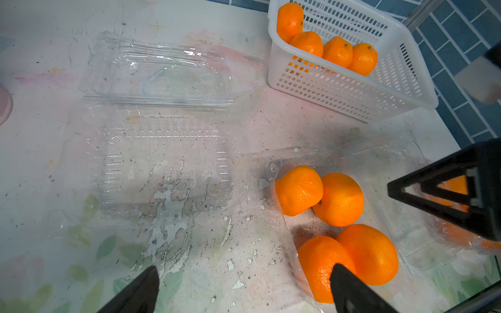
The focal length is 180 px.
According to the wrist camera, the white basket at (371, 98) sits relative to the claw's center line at 4.4 centimetres up.
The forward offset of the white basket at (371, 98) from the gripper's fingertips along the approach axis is 30.8 centimetres.
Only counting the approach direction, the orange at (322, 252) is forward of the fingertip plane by 9.1 centimetres.
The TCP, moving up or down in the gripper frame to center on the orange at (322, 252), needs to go 10.4 centimetres down.
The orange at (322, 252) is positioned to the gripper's right.
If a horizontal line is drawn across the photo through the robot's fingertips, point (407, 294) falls below it.
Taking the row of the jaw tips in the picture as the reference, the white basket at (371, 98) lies above it.
